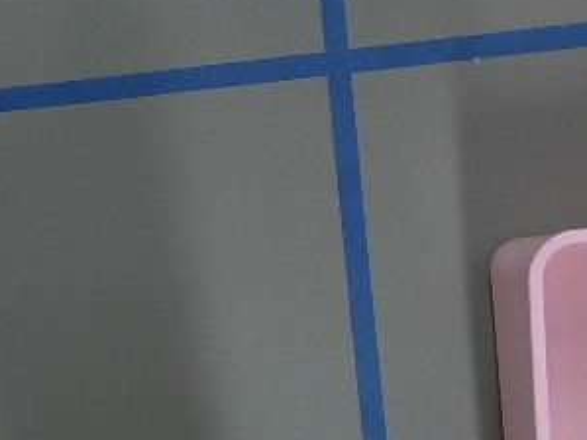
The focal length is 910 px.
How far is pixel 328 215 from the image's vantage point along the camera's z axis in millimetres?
385

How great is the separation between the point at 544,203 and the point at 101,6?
0.204 metres

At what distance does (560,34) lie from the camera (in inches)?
15.05

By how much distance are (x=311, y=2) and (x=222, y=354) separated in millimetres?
153

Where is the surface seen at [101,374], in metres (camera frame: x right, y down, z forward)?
(-0.083, 0.066, 0.387)

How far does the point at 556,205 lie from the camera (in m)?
0.385

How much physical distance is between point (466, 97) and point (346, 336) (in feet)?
0.368

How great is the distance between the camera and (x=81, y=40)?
1.251 ft

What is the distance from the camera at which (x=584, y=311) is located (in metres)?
0.384

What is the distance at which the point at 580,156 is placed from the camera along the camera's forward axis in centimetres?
38.4

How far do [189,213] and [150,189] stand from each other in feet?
0.064

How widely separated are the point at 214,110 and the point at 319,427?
141 millimetres

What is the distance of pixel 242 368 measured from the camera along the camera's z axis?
38.7cm

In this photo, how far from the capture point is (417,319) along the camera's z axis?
38.7 cm

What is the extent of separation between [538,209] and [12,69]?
230 millimetres

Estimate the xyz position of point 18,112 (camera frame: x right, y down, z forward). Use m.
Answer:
(-0.118, -0.046, 0.382)

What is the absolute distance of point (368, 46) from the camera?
382 millimetres

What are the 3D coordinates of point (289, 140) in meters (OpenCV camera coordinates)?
(-0.002, -0.034, 0.384)
